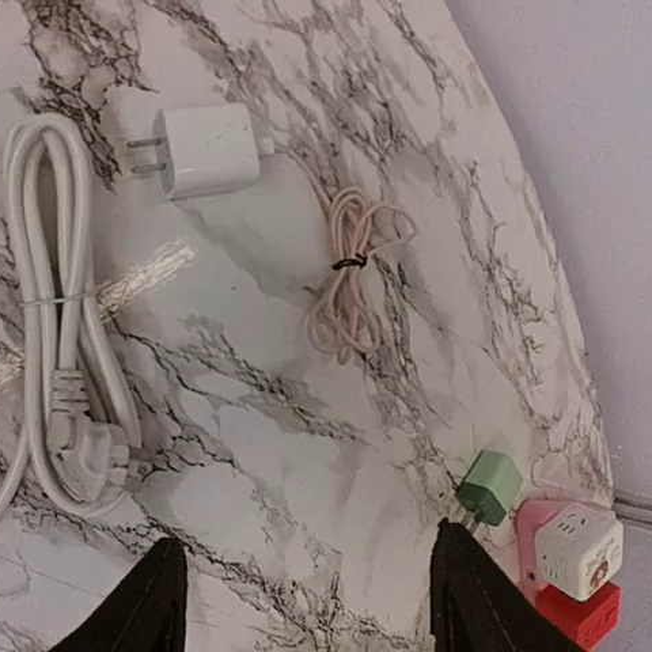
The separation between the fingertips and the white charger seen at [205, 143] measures seven inches.
